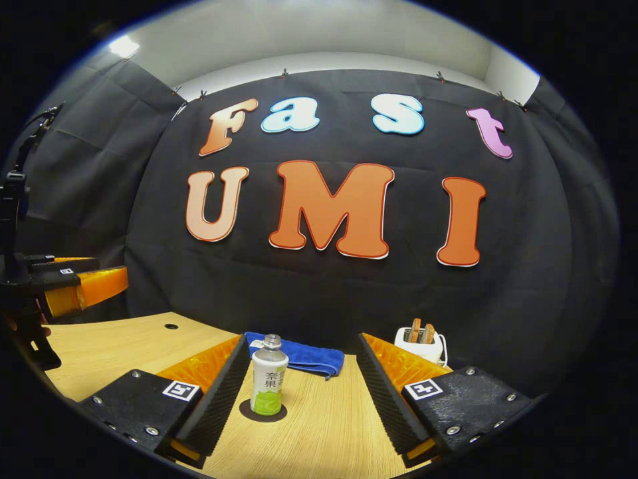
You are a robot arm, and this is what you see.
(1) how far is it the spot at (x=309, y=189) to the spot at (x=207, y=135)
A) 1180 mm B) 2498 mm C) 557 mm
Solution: C)
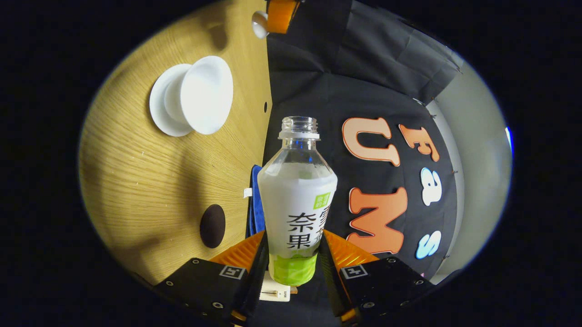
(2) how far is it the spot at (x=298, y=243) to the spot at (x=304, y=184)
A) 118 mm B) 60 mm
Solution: B)
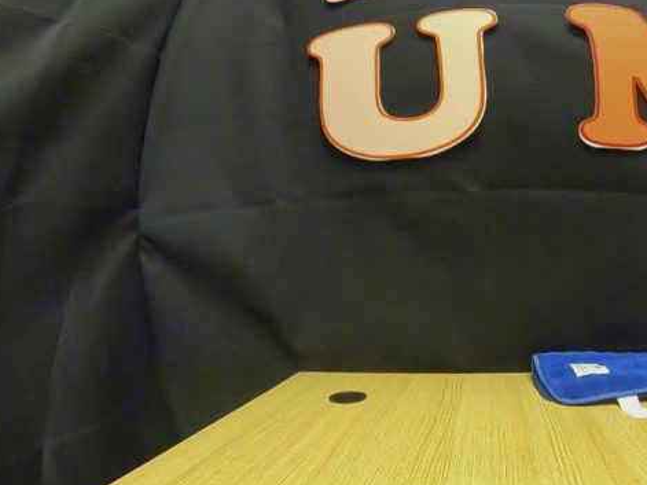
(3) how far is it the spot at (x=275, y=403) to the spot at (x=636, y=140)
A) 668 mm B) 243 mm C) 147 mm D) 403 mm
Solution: A)
